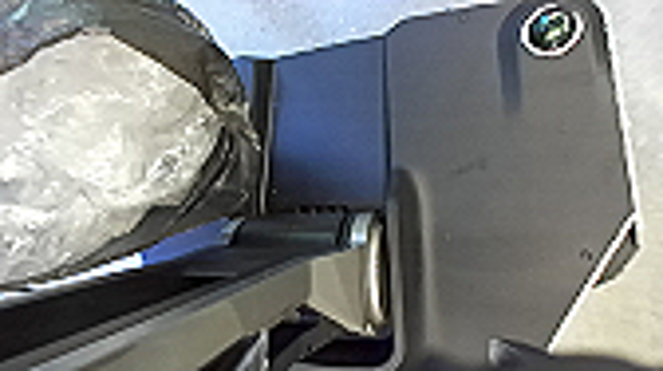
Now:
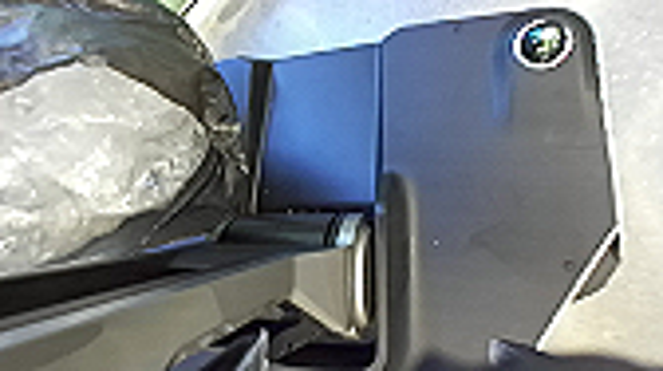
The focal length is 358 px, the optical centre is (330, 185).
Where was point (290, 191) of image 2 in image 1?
[298, 190]
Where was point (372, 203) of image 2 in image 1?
[383, 199]
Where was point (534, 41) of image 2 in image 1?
[542, 29]
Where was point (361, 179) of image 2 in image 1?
[369, 176]
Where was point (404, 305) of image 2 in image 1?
[421, 297]
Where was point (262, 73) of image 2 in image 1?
[264, 72]
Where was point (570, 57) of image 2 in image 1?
[578, 44]
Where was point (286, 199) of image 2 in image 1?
[294, 199]
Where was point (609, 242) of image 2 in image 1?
[628, 224]
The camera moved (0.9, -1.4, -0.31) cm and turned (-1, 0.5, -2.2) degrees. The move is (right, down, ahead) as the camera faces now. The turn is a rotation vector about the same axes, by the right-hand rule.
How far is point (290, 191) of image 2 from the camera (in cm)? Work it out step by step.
Match in image 1: (298, 190)
Lens distortion: small
Without the rotation = (298, 190) rotated by (1, -0.5, 2.2) degrees = (295, 182)
Disparity in y = 182 - 191 = -9 px, too small to triangulate
Estimated depth ≈ 46.2 cm
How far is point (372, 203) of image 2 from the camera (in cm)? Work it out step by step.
Match in image 1: (383, 199)
Lens distortion: small
Without the rotation = (383, 199) rotated by (1, -0.5, 2.2) degrees = (379, 195)
Disparity in y = 195 - 203 = -8 px, too small to triangulate
Estimated depth ≈ 40.4 cm
